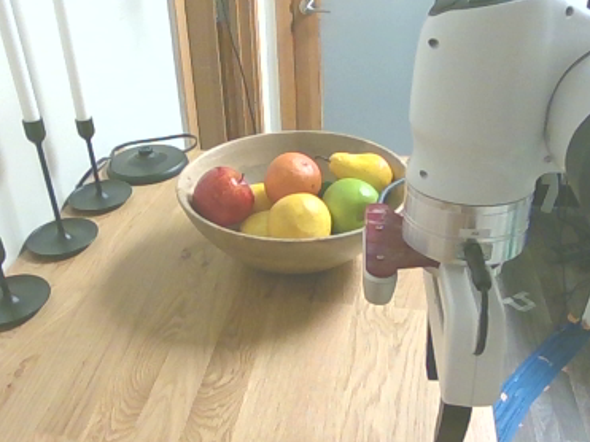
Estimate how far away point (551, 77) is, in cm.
37.6
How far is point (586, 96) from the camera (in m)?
0.351
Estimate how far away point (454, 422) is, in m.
0.469
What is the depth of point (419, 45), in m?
0.397
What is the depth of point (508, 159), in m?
0.389
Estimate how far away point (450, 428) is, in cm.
47.5
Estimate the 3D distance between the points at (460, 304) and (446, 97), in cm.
12.8
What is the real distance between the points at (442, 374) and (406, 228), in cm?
10.4
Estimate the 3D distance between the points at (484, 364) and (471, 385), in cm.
1.7
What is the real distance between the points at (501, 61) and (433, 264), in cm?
15.4
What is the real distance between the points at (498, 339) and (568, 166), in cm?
11.2
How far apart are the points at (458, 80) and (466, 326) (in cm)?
15.0
